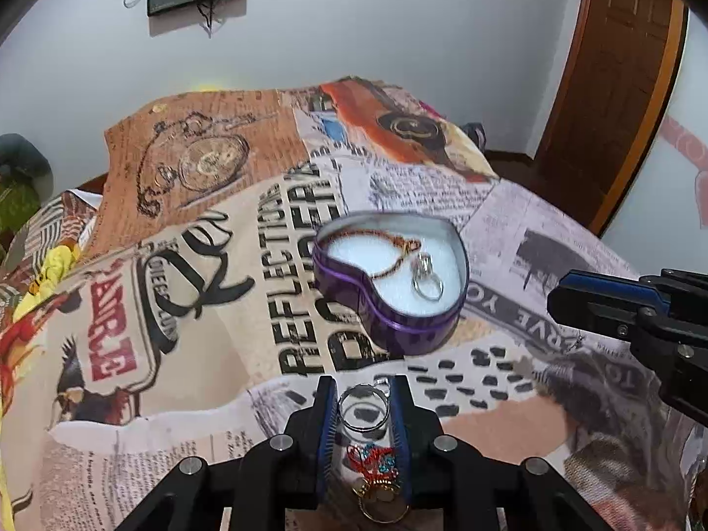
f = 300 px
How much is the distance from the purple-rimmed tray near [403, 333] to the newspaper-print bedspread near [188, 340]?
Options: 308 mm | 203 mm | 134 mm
134 mm
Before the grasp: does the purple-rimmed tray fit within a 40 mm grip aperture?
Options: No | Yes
No
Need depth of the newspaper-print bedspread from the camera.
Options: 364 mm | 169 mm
169 mm
